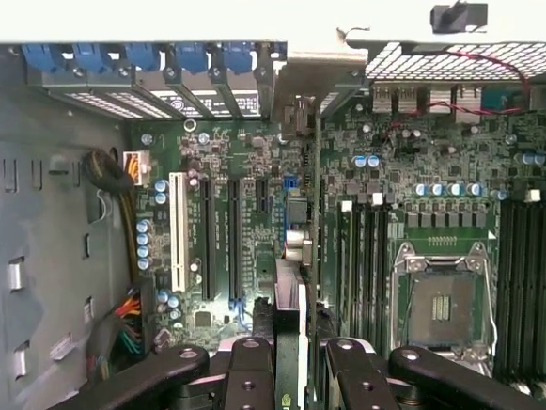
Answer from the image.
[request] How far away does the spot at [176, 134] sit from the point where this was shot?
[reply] ~27.2 centimeters
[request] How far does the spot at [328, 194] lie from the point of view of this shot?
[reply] ~27.7 centimeters
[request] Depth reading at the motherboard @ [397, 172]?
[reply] ~27.5 centimeters
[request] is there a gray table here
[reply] no
